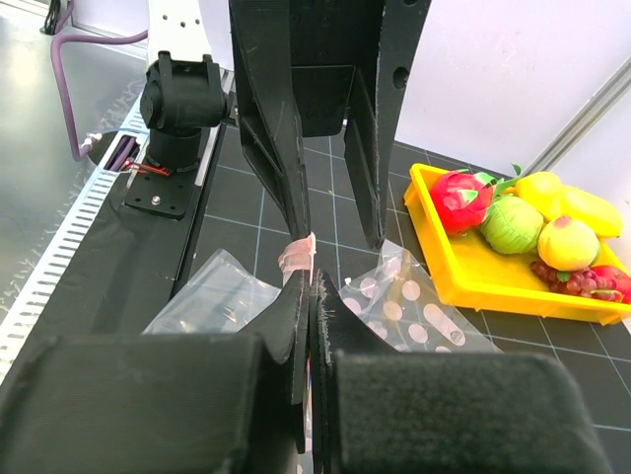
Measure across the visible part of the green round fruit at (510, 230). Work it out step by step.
Physical span ~ 9.0 cm
Edge pixels: (501, 253), (524, 200)
Span in pixels = sqrt((524 - 501)**2 + (253 - 200)**2) = 58 px
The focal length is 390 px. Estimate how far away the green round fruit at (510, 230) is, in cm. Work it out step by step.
Depth = focal length * physical span / span in pixels = 390 * 9.0 / 58 = 60.5 cm
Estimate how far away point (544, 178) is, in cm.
62.7
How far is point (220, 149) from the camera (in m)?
0.58
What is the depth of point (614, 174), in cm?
73.5
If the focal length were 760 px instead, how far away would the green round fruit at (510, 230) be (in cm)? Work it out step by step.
Depth = focal length * physical span / span in pixels = 760 * 9.0 / 58 = 117.9 cm
